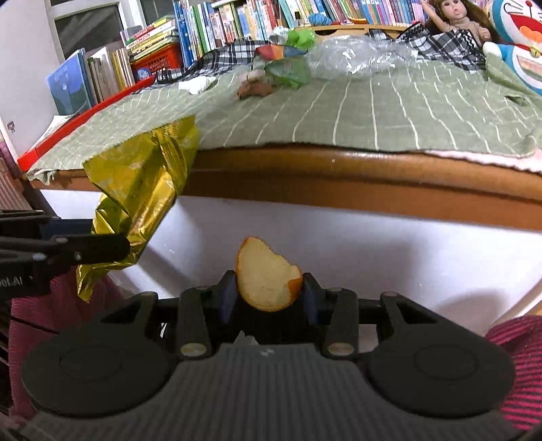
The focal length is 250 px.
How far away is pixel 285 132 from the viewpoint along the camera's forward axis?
0.602 ft

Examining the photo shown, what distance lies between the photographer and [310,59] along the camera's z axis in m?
0.284

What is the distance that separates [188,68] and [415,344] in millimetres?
894

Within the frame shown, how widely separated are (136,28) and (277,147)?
1.223m

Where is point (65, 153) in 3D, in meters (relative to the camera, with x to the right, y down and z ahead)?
(-0.400, -0.126, 0.366)

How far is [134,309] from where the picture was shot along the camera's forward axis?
0.076 m

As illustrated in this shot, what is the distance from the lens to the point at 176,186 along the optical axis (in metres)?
0.155

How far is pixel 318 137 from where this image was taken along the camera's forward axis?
17.0cm

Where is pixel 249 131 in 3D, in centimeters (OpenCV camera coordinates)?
(-1.6, -7.1, 20.1)

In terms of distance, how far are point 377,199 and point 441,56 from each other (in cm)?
48.1

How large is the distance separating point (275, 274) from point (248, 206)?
0.564ft

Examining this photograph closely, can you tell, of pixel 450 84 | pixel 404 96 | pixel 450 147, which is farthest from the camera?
pixel 450 84

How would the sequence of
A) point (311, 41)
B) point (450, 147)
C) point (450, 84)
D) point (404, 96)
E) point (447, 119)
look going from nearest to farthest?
point (450, 147) → point (447, 119) → point (404, 96) → point (450, 84) → point (311, 41)

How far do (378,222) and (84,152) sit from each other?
0.439 metres

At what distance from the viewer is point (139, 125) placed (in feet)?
1.103

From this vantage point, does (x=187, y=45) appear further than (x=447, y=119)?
Yes

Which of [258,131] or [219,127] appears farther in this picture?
[219,127]

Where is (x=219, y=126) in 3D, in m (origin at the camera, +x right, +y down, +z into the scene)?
(-0.047, -0.087, 0.227)

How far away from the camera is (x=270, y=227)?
0.311 m

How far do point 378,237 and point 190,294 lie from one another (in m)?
0.232

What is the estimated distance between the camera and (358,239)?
0.274 metres

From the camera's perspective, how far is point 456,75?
0.277 meters

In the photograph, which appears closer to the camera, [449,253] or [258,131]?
[258,131]
